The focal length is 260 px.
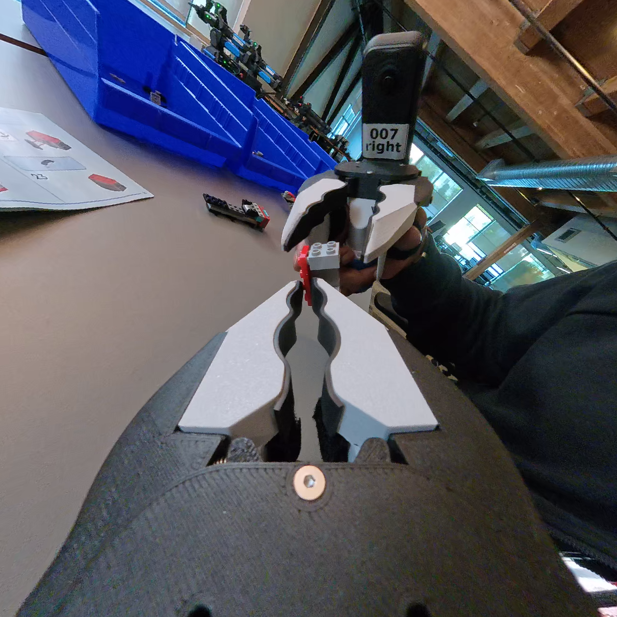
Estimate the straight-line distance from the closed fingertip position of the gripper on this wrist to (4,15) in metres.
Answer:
0.607

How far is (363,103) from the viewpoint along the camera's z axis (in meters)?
0.213

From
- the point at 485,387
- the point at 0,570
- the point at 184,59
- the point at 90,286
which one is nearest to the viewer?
the point at 0,570

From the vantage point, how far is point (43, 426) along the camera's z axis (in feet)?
0.389

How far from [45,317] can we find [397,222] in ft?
0.695

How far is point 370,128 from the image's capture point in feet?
0.740

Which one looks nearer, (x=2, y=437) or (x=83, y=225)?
(x=2, y=437)

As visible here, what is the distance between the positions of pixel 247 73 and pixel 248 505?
285.4cm

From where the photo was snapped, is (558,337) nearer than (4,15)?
Yes

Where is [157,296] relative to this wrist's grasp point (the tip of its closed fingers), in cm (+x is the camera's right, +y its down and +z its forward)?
(-11.9, 0.7, 5.1)

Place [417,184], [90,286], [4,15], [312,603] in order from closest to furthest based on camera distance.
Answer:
[312,603], [90,286], [417,184], [4,15]

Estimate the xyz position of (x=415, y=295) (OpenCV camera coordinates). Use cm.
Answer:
(13.3, -1.7, 32.1)

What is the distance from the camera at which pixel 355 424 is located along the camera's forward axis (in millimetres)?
68

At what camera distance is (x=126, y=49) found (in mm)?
462

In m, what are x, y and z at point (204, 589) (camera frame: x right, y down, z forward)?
(-0.016, 0.042, 0.039)

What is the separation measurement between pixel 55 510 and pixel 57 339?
0.276ft

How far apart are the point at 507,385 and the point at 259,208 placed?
0.379 meters

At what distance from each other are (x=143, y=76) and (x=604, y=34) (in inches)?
198.17

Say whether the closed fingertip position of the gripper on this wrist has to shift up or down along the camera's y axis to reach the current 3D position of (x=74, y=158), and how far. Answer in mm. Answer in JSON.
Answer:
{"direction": "up", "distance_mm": 129}

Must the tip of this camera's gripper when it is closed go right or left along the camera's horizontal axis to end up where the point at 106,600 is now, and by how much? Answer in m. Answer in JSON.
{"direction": "left", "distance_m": 0.030}

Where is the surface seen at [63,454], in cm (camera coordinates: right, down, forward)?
(-11.1, 6.6, 11.7)

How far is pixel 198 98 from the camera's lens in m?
0.474

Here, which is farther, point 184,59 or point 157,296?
point 184,59

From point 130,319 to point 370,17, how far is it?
748.4cm

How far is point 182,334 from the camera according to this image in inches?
7.67

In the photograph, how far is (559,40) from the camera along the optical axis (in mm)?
3251

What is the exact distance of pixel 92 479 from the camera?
11.7 cm
